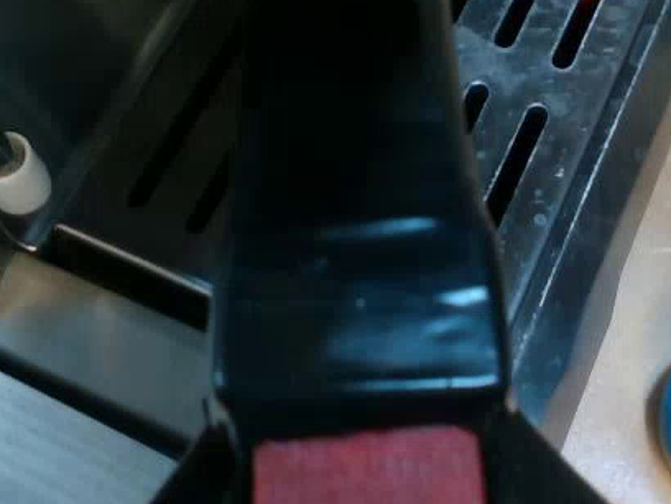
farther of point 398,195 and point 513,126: point 513,126
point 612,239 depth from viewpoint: 243 mm
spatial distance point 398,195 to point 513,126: 160 mm
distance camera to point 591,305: 239 mm
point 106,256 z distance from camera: 238 mm
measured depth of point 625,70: 256 mm
